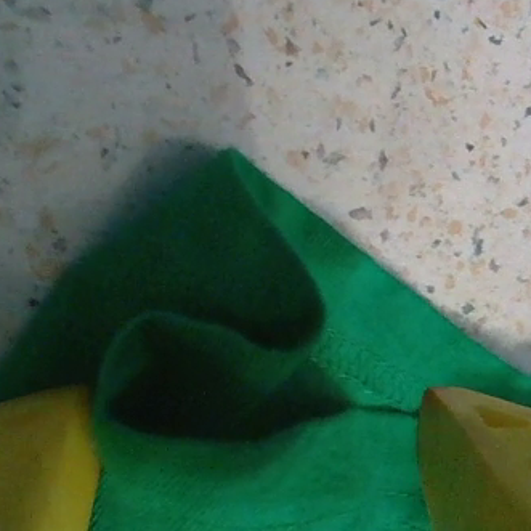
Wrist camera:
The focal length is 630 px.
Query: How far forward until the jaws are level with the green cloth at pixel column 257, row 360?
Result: 7 mm
